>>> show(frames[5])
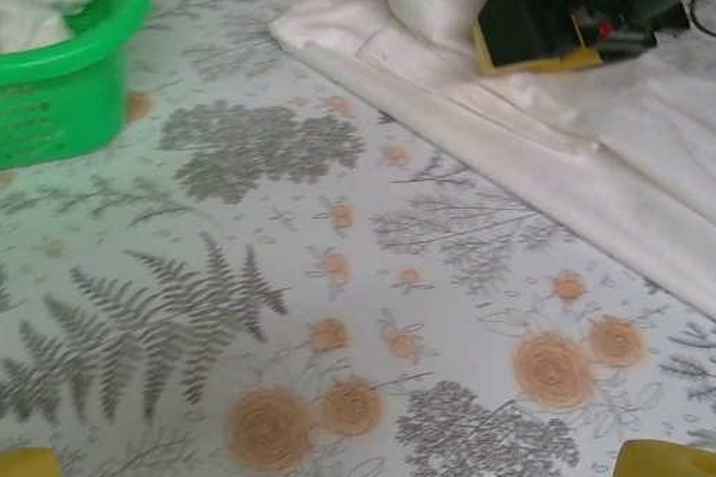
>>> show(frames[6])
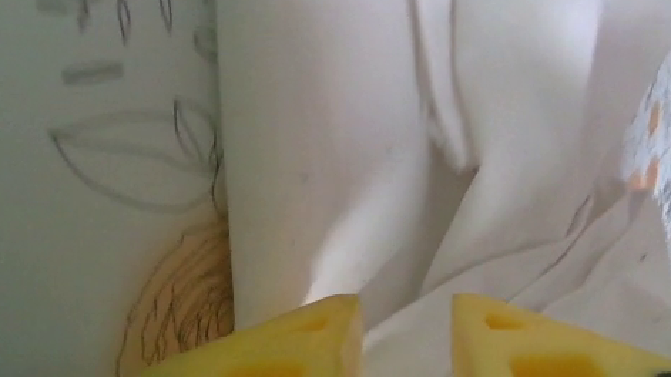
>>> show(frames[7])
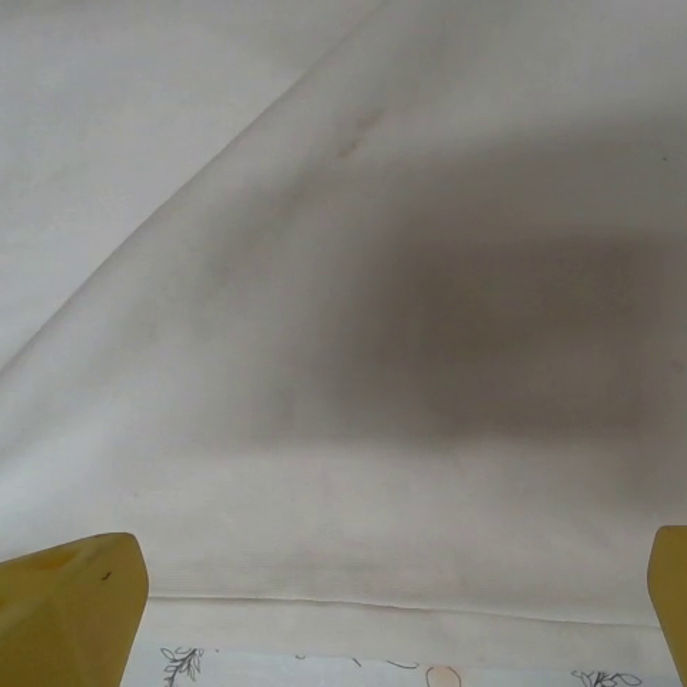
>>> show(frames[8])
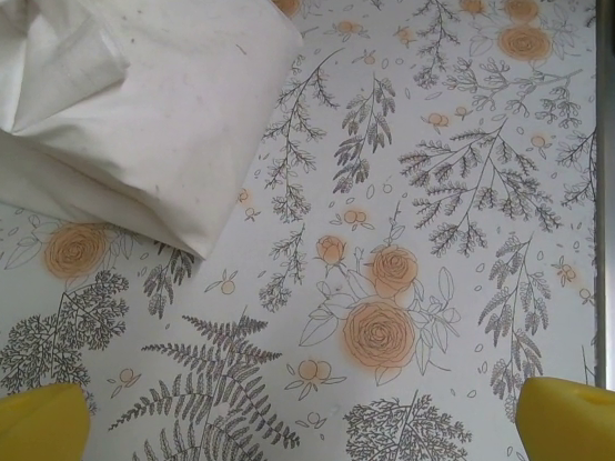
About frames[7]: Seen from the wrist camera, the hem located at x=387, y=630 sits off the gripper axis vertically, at 6.9 centimeters down.
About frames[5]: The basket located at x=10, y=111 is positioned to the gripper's left.
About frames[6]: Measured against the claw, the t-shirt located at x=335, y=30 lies left.
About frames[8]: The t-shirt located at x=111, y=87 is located 18.7 centimeters from the end effector's fingertips.
